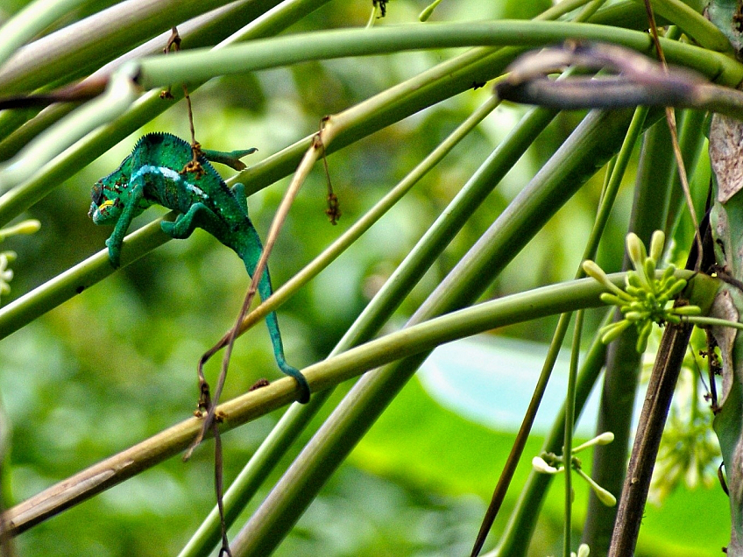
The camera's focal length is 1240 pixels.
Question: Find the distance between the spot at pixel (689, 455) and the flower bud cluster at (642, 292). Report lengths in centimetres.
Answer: Around 48 centimetres.

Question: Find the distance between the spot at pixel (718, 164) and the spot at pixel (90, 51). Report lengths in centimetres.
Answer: Around 58 centimetres.

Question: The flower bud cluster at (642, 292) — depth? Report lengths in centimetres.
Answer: Around 106 centimetres.

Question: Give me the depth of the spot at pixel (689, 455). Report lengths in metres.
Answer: Around 1.47 metres.

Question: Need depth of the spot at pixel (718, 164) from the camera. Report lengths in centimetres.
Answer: Around 117 centimetres.

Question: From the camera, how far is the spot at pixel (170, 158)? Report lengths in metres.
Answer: Around 1.55 metres.

